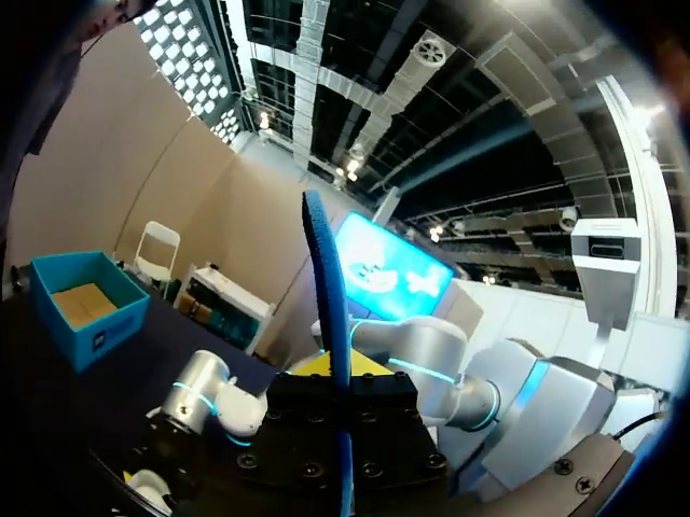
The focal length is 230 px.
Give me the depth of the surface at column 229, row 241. about 2.18 metres
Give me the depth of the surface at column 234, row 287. about 1.87 metres
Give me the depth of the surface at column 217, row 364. about 0.40 metres
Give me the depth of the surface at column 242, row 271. about 2.17 metres
